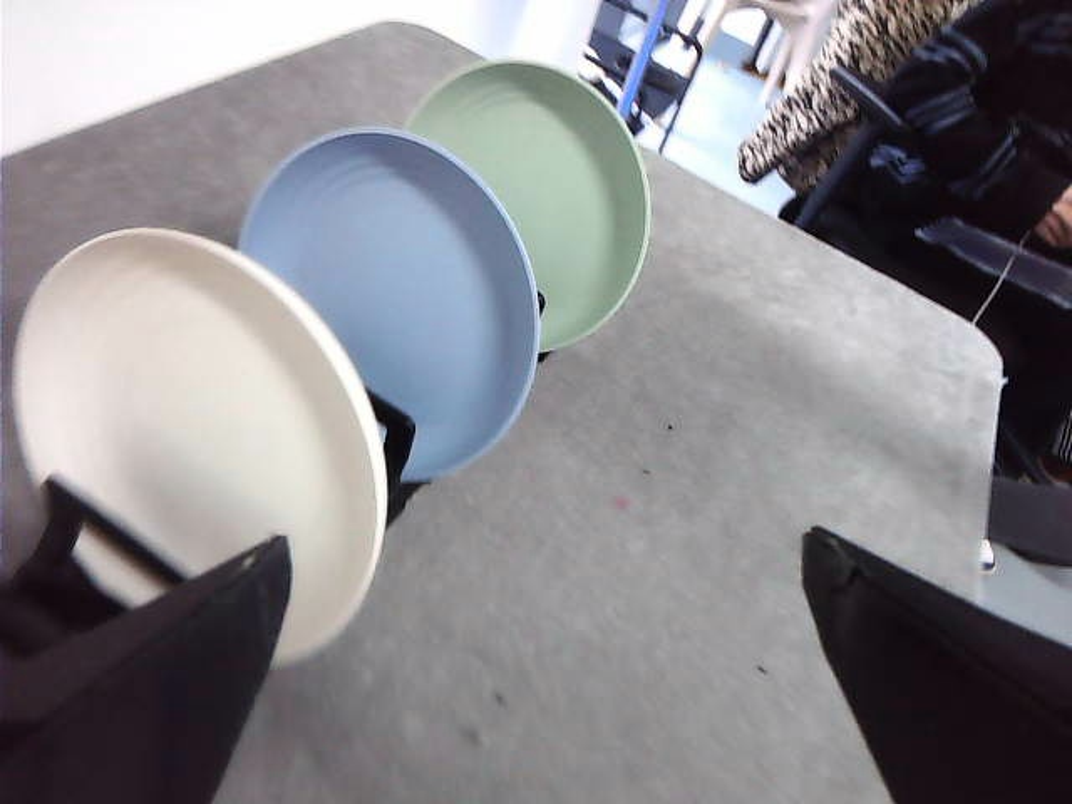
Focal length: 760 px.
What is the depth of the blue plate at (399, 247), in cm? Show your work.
Physical size ≈ 20.1 cm
Opposite edges: (312, 144), (510, 425)
Size in pixels = √((510 − 312)² + (425 − 144)²) = 344 px
Distance from the camera = focal length × physical size / size in pixels = 760 × 20.1 / 344 = 44.4 cm
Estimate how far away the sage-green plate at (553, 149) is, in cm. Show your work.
Physical size ≈ 19.0 cm
Opposite edges: (479, 64), (621, 301)
Size in pixels = √((621 − 479)² + (301 − 64)²) = 276 px
Distance from the camera = focal length × physical size / size in pixels = 760 × 19.0 / 276 = 52.3 cm
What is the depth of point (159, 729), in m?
0.093
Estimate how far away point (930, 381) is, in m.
0.708
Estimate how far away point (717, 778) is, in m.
0.413
